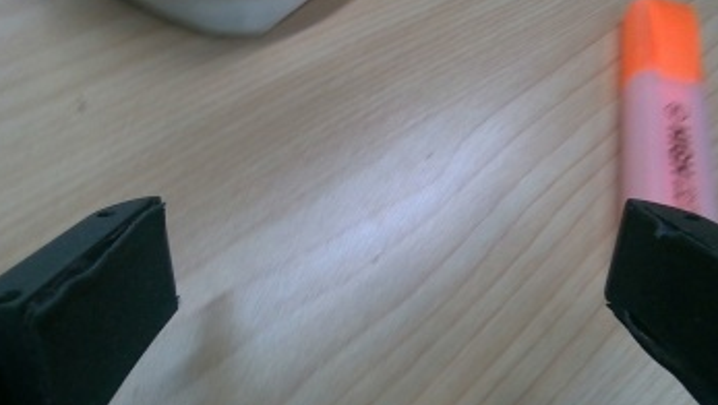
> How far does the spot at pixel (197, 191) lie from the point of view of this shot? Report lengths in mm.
132 mm.
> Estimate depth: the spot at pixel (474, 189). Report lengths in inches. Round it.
6 in.
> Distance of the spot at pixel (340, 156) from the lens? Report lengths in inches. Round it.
6 in.
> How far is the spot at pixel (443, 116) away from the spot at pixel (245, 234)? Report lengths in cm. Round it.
8 cm.
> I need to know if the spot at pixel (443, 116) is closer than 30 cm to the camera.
Yes.
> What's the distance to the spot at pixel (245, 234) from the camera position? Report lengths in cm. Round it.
13 cm.
